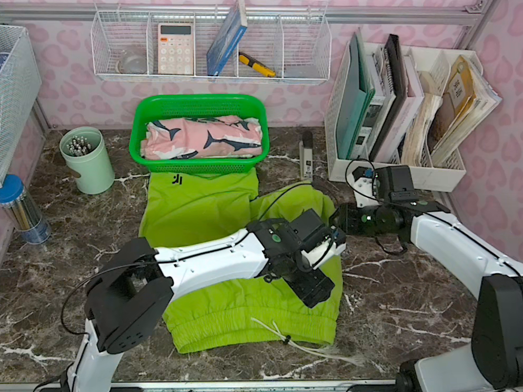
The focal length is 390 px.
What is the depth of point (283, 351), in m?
0.817
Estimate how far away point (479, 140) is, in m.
1.027
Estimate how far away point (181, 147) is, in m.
1.023
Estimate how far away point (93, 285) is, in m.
0.522
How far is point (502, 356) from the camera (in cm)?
44.3
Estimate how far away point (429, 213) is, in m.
0.627
